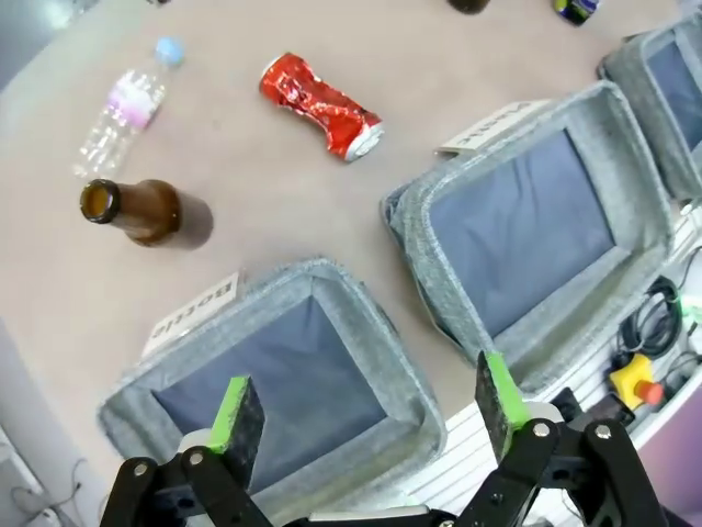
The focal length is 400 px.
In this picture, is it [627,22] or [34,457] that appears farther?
[34,457]

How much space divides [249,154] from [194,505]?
1.165 feet

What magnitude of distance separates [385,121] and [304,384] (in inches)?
11.31

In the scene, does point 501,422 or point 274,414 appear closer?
point 501,422

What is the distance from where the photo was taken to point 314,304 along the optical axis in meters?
0.392

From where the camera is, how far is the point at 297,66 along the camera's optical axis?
0.347 metres

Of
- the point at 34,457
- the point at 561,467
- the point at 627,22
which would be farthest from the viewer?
the point at 34,457

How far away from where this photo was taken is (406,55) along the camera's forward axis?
40.0 centimetres

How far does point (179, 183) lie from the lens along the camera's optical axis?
1.256 ft

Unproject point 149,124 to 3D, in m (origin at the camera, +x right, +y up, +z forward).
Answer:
(-0.220, 0.158, 0.377)

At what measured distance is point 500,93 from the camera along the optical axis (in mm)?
411

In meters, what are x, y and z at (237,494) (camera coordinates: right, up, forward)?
(-0.026, -0.052, 0.079)

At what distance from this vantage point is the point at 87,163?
1.215ft

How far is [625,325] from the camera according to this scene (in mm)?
584

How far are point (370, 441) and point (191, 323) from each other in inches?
8.85

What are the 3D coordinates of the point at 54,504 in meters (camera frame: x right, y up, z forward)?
(-1.231, -0.972, 1.095)

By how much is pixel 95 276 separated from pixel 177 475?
0.374 m

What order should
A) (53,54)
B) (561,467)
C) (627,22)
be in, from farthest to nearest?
(627,22), (53,54), (561,467)

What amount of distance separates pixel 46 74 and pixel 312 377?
0.507 metres

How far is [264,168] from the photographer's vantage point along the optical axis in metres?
0.391

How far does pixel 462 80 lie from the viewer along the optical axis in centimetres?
40.7

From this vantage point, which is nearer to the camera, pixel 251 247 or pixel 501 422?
pixel 501 422

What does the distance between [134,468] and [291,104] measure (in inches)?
13.42
